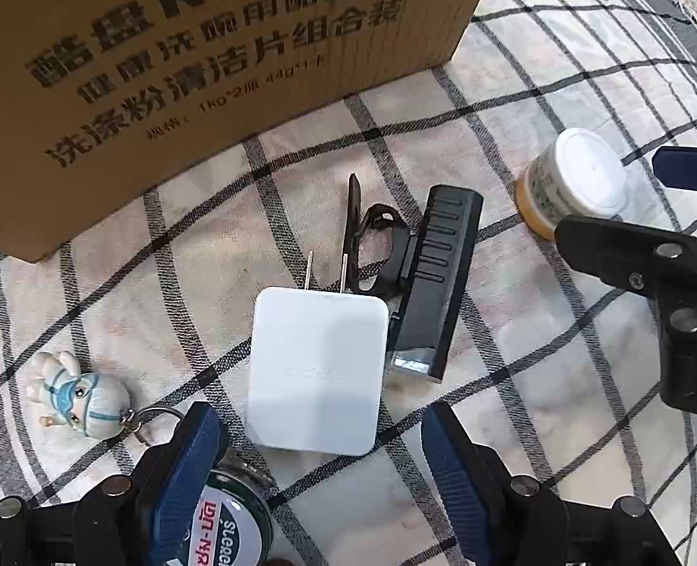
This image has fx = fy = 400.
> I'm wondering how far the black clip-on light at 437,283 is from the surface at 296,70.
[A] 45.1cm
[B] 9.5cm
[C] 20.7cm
B
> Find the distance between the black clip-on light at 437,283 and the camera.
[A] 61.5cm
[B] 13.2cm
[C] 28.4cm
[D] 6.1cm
B
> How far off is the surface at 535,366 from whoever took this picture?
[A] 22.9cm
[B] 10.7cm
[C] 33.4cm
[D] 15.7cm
D
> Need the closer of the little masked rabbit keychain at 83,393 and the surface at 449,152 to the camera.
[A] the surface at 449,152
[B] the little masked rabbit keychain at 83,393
B
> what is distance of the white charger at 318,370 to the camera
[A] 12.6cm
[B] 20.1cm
A
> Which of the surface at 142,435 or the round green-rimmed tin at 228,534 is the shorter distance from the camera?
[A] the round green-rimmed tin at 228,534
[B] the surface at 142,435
A
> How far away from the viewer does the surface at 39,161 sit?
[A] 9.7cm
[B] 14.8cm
A
